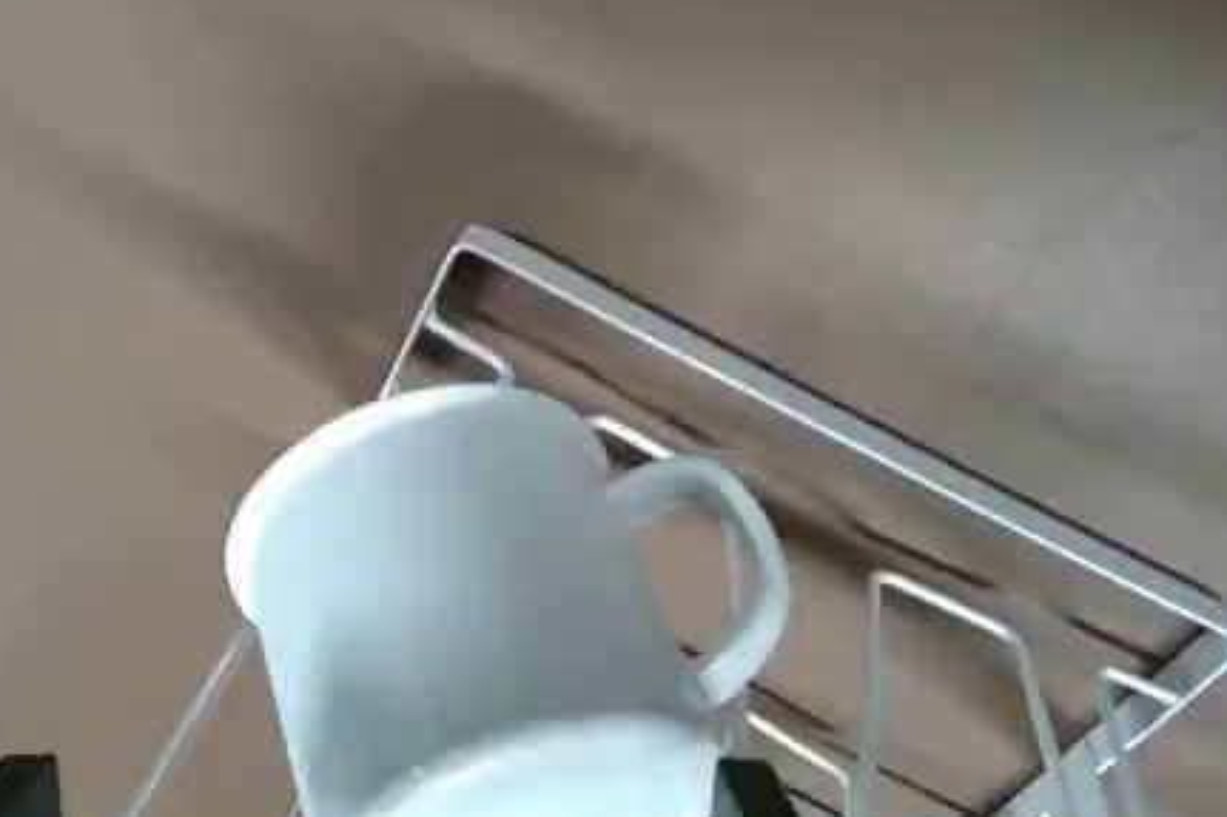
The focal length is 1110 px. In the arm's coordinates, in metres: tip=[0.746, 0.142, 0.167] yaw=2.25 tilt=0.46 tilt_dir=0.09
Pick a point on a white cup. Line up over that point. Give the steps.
White cup: pixel (491, 673)
Going straight down, the gripper lands at: (393, 775)
Gap right in the image ≈ 0.011 m
Gap up in the image ≈ 0.010 m
Image right, in the arm's axes = (cos(yaw), sin(yaw)) = (cos(2.25), sin(2.25)) = (-0.628, 0.778)
Image up, in the arm's axes = (-sin(yaw), cos(yaw)) = (-0.778, -0.628)
Move = gap right · image right + gap up · image up = 0.011 · (-0.628, 0.778) + 0.010 · (-0.778, -0.628) = (-0.015, 0.002) m
Goal = tip + move = (0.746, 0.142) + (-0.015, 0.002) = (0.731, 0.144) m
Distance to move = √((-0.015)² + 0.002²) = 0.015 m
Lined up to begin with (within 0.02 m)? 0.015 < 0.02, so yes
